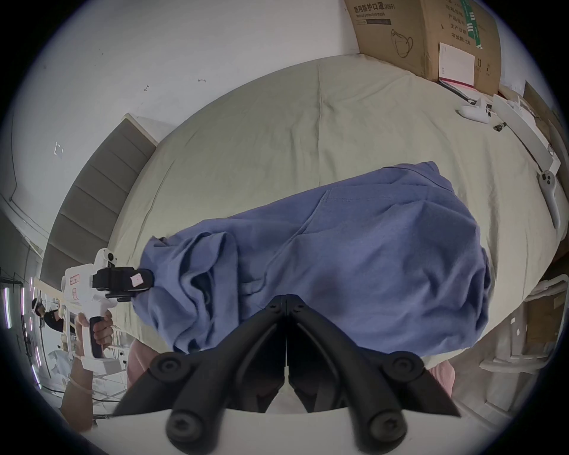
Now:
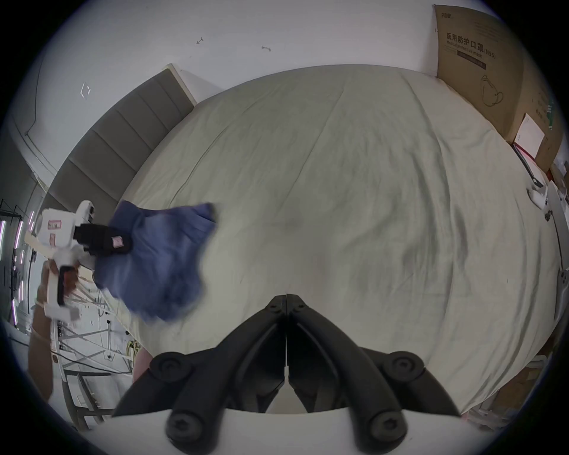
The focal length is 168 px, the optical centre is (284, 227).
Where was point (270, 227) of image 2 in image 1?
[192, 218]
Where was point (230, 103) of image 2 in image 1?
[179, 137]
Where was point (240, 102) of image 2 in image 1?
[185, 135]
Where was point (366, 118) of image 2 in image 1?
[263, 117]
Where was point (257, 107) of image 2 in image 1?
[195, 136]
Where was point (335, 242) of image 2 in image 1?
[223, 213]
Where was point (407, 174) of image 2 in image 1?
[281, 147]
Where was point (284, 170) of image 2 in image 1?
[202, 179]
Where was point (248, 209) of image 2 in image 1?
[182, 211]
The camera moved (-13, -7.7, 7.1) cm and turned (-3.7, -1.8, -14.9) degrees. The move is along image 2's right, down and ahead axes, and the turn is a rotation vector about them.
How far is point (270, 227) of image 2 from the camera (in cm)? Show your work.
Same point in image 1: (192, 218)
Lens distortion: too large to triangulate
Depth by eye ≈ 20.9 cm
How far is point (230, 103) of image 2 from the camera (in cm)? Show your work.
Same point in image 1: (179, 137)
Lens distortion: too large to triangulate
Depth by eye ≈ 52.8 cm
